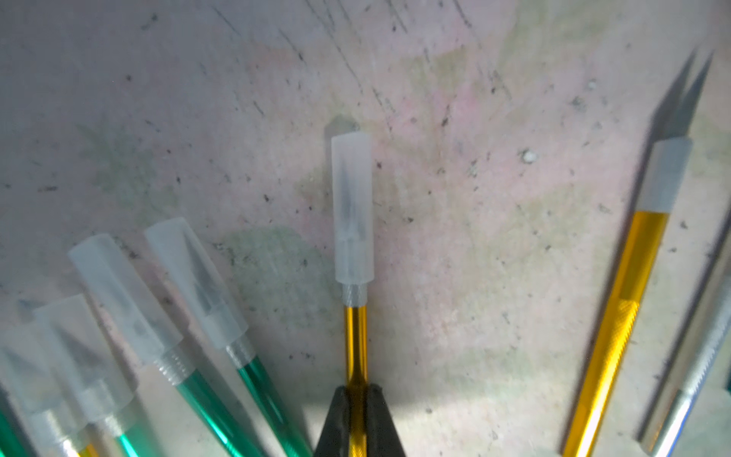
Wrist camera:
Sweeping your gaze from the left side of the picture, which of the translucent protective cap at (351, 145) or the translucent whitish plastic cap at (112, 280) would you notice later? the translucent protective cap
If you tore the picture into two strips with a vertical tear separating the translucent whitish plastic cap at (112, 280) from the translucent protective cap at (351, 145), which strip would the translucent whitish plastic cap at (112, 280) be on, the right or left strip? left
